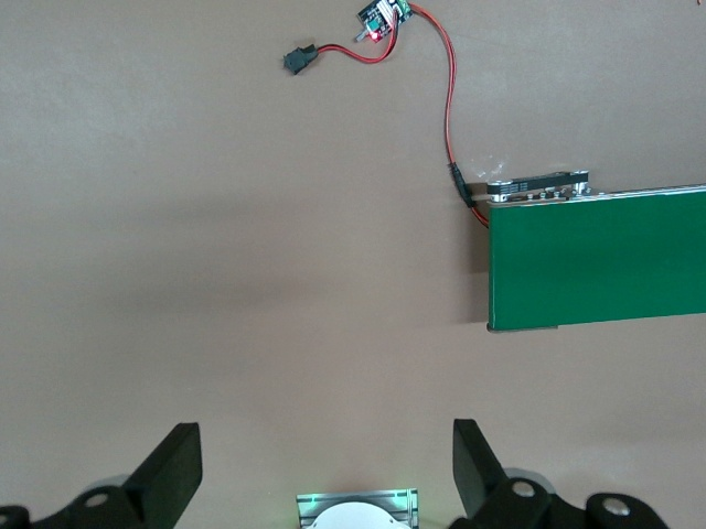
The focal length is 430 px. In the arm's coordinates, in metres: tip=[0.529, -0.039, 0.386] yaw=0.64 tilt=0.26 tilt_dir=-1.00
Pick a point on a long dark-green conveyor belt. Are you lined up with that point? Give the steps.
Long dark-green conveyor belt: at (596, 259)
Where the gripper would land: (352, 212)
Error right in the picture ~ 0.279 m
Error up in the picture ~ -0.044 m
Picture right, in the arm's axes = (cos(yaw), sin(yaw)) = (cos(0.64), sin(0.64)) = (0.802, 0.597)
Picture up, in the arm's axes = (-sin(yaw), cos(yaw)) = (-0.597, 0.802)
Move = error right * picture right + error up * picture up = 0.279 * (0.802, 0.597) + (-0.044) * (-0.597, 0.802) = (0.250, 0.131) m
New position = tip + move = (0.529, -0.039) + (0.250, 0.131) = (0.779, 0.092) m
Length of the move = sqrt(0.250**2 + 0.131**2) = 0.282 m
Lined up (within 0.02 m)? 0.282 >= 0.02, so no
